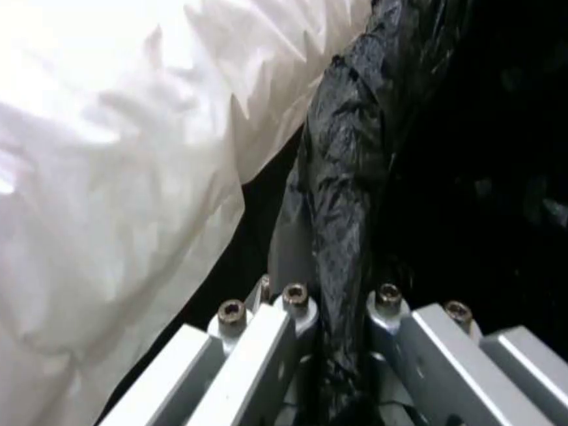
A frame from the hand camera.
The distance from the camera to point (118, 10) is 11.8 inches.
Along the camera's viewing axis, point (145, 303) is 12.1 inches out.
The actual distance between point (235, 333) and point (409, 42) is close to 4.1 inches.
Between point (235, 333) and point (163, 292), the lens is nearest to point (235, 333).
